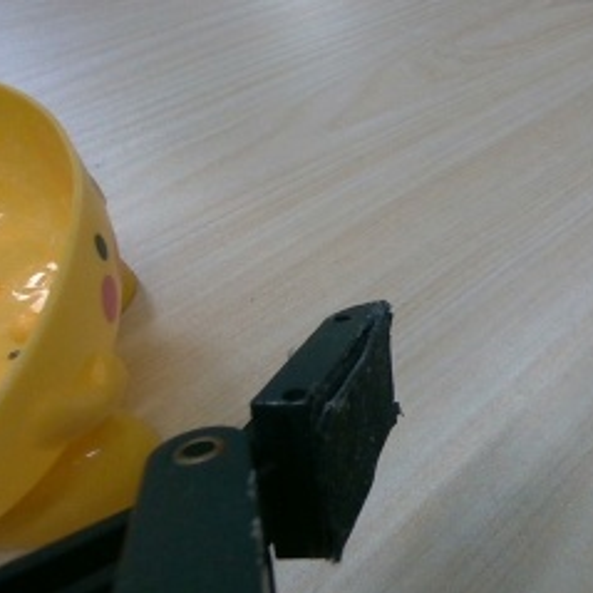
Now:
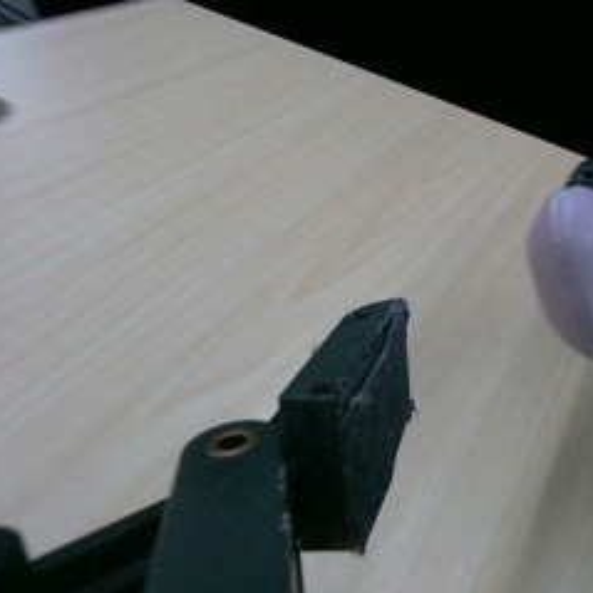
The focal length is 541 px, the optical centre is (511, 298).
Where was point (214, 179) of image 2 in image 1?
out of view
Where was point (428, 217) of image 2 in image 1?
out of view
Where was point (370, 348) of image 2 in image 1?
on the gripper
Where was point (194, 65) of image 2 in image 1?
out of view
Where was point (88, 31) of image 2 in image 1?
out of view
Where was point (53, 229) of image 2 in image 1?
out of view
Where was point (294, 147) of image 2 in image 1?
out of view
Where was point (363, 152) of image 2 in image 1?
out of view
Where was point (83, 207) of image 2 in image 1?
out of view
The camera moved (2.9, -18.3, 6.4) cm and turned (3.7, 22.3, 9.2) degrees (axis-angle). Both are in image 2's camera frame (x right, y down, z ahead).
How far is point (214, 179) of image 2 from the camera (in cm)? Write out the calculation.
In image 1: out of view, so can't triangulate
Depth by eye ≈ 34.8 cm
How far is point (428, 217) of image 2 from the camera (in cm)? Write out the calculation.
In image 1: out of view, so can't triangulate
Depth by eye ≈ 37.2 cm
